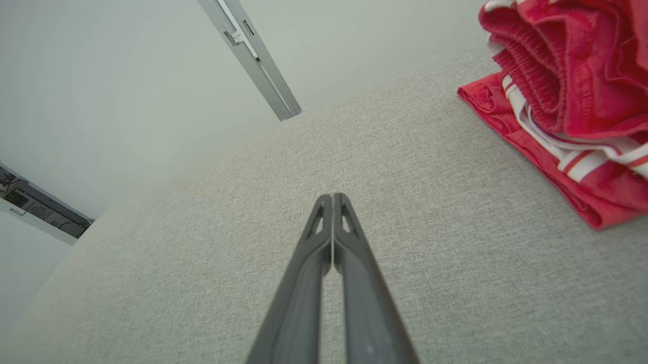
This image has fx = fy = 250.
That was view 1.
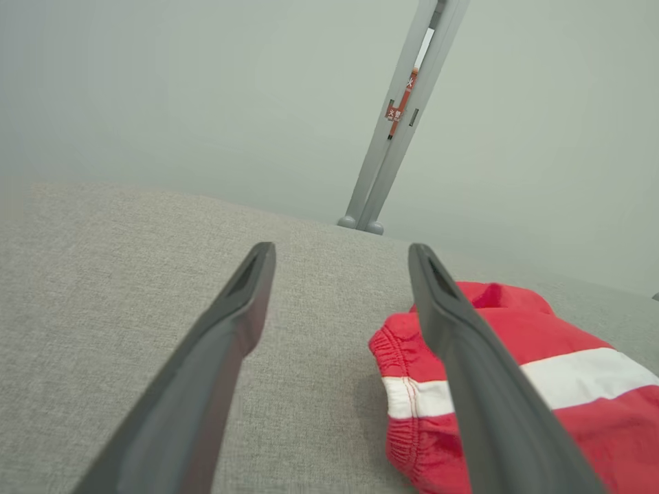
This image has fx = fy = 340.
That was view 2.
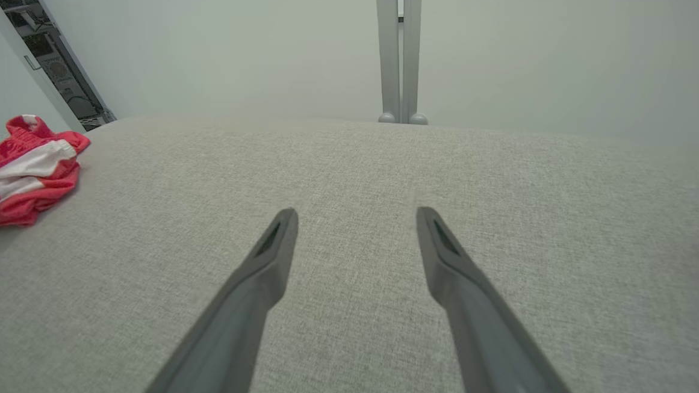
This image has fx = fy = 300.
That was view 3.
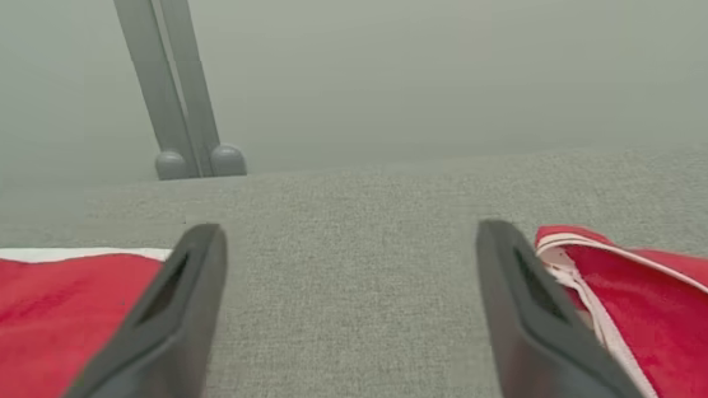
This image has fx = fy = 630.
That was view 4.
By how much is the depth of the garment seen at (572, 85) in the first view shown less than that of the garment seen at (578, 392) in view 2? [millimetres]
78 millimeters

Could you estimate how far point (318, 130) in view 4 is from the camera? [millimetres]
766 millimeters

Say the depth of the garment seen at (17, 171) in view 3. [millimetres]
287 millimeters

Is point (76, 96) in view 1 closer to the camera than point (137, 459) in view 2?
no

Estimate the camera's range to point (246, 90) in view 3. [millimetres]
765 millimeters

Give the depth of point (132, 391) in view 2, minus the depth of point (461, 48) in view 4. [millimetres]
-508 millimeters

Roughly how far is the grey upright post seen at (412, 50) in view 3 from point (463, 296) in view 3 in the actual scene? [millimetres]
598 millimeters

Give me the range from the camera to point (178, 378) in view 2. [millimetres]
64 millimeters

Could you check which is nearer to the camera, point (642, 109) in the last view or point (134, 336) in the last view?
point (134, 336) in the last view

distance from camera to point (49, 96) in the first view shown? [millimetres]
692 millimeters

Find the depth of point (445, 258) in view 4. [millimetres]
355 millimeters

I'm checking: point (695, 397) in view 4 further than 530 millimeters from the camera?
no

